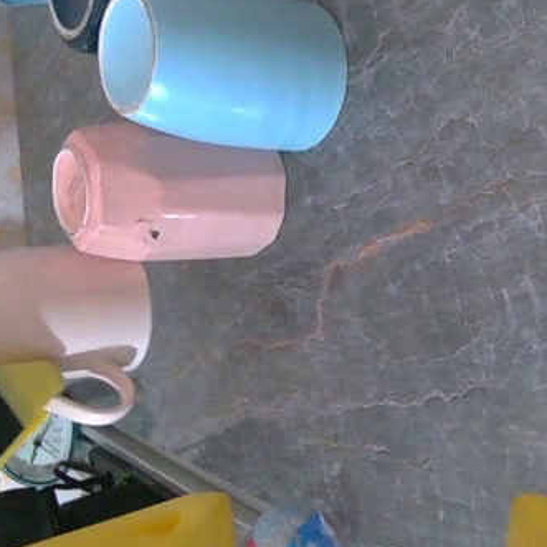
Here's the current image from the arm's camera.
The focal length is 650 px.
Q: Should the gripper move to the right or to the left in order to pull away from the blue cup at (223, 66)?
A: Right.
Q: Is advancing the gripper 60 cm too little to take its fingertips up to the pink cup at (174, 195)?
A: No.
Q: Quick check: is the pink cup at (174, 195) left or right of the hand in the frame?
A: Left.
